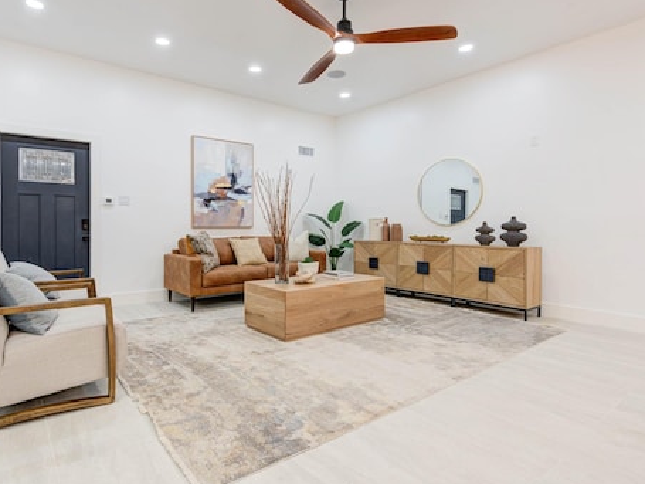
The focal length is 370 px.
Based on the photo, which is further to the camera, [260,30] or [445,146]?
[445,146]

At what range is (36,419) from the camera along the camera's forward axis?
1.78 metres

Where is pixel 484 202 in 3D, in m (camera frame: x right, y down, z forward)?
(2.08, -0.54, 5.18)

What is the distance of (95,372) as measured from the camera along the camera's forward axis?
1.98m

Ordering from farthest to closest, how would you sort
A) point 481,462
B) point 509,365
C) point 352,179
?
point 352,179 → point 509,365 → point 481,462

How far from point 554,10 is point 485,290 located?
293 centimetres

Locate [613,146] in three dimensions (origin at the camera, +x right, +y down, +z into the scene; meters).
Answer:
(2.97, -1.01, 4.24)

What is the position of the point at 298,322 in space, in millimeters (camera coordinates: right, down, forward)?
(-240, 711, 3316)

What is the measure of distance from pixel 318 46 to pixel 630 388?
3977 mm

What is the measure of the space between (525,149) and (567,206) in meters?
0.83

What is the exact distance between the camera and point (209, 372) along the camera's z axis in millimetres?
2504

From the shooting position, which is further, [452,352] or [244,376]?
[452,352]

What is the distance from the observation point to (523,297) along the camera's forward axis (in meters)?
4.38

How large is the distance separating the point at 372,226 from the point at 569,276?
252 centimetres

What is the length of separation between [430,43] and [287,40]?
160 centimetres

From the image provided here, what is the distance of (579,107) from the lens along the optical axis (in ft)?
14.5

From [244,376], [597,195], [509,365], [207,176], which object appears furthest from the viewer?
[207,176]

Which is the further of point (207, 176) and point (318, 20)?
point (207, 176)

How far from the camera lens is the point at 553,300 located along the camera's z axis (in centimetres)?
469

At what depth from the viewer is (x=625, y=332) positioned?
13.4 feet

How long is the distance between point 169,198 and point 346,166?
335cm

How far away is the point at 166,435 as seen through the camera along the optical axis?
5.69 feet

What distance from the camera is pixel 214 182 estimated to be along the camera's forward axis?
5.30 meters
